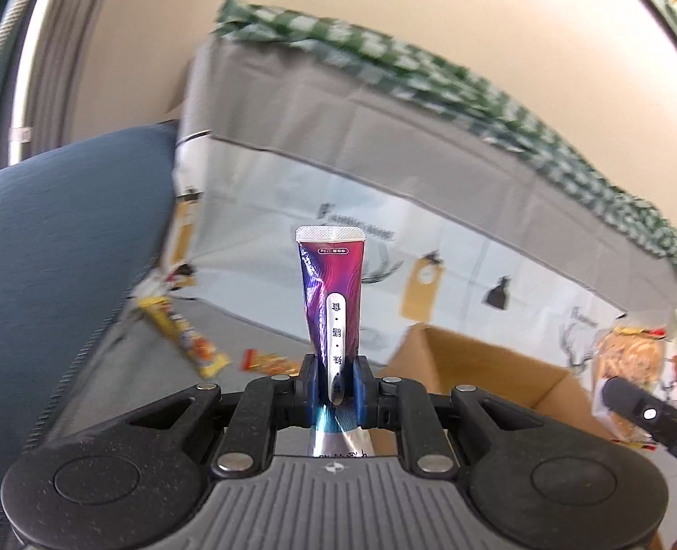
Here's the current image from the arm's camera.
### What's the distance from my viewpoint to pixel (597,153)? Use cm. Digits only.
70.2

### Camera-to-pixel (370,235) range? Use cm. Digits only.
55.7

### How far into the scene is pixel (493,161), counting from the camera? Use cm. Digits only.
56.0

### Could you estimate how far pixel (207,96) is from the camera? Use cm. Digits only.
42.5

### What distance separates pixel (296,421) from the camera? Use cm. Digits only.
9.5

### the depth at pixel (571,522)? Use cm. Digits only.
3.5

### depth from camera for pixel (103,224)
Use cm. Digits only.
26.0

